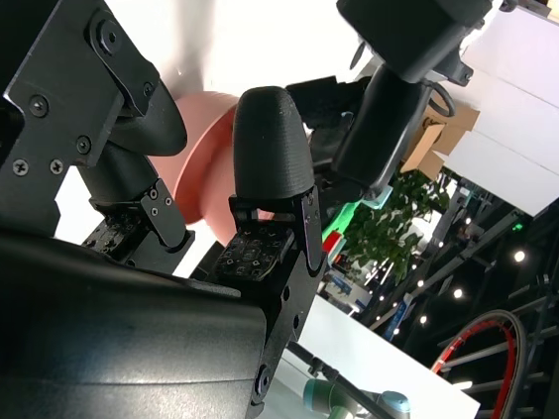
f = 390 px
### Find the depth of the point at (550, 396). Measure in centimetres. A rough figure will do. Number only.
356

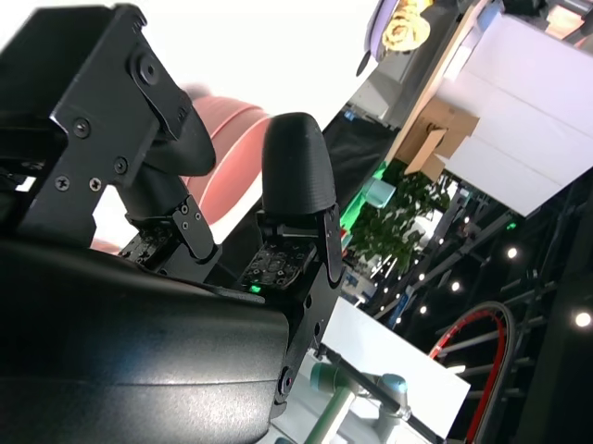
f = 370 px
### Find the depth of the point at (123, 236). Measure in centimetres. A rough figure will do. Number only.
37

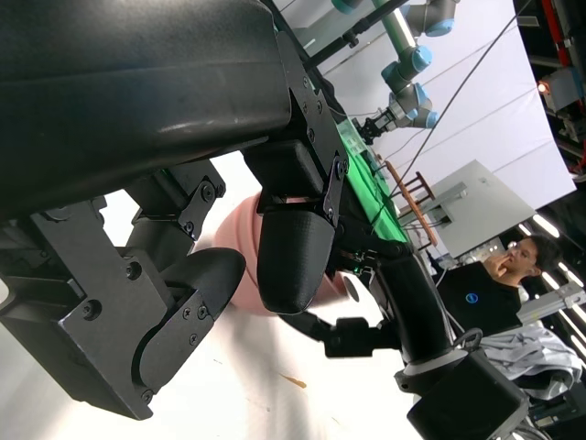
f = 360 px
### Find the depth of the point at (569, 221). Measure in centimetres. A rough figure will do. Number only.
434

